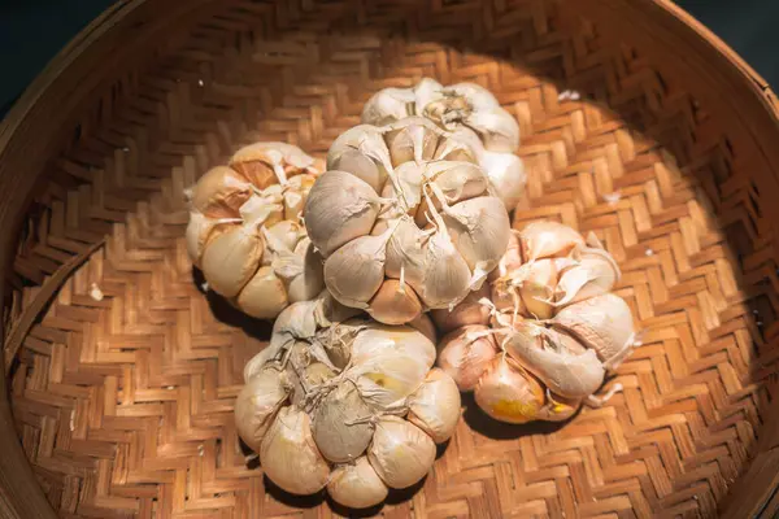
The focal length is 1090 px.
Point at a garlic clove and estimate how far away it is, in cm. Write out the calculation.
Position in the image: (555, 360)
Edges: (510, 334), (599, 387)
Span in the image = √((599 − 510)² + (387 − 334)²) = 104 px
True span ≈ 2.5 cm
Depth = focal length × true span / span in the image = 1090 × 2.5 / 104 = 26.2 cm
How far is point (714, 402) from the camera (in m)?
0.274
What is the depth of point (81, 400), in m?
0.281
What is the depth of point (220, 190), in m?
0.281
